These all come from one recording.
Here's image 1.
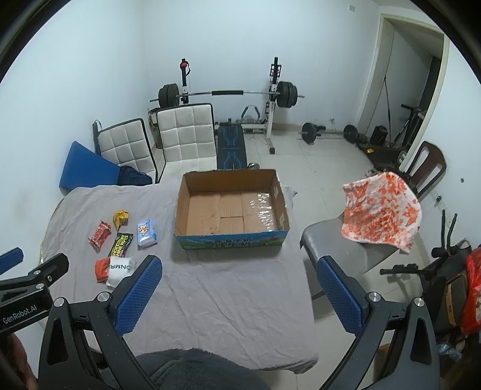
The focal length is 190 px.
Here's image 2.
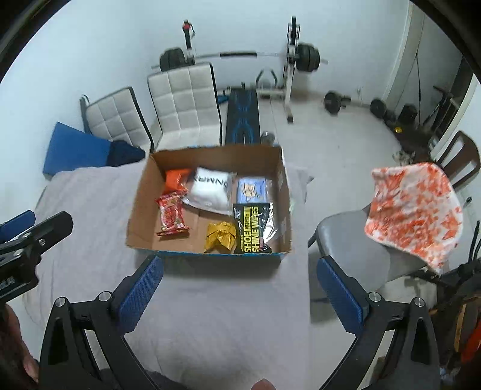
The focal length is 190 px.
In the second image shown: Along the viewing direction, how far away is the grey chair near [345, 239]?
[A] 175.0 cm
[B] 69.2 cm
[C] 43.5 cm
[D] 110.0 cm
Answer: B
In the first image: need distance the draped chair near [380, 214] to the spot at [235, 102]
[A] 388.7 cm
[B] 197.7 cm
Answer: B
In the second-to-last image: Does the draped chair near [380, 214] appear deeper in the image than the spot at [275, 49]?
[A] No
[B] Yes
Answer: A
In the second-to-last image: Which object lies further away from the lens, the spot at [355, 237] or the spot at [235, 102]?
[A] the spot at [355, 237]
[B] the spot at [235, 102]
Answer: B
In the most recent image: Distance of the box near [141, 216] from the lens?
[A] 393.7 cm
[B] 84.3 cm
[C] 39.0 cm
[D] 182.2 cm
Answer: C
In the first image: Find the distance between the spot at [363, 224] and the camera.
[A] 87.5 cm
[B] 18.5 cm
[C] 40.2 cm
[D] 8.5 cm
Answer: A
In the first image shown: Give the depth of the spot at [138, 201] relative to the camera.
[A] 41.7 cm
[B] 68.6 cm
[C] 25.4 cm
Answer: B
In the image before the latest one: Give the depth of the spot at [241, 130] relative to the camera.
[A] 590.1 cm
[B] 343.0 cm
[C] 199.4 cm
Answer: C
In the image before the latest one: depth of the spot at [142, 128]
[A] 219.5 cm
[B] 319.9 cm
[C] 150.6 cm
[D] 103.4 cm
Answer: D
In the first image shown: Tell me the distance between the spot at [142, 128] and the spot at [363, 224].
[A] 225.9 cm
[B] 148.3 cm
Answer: B
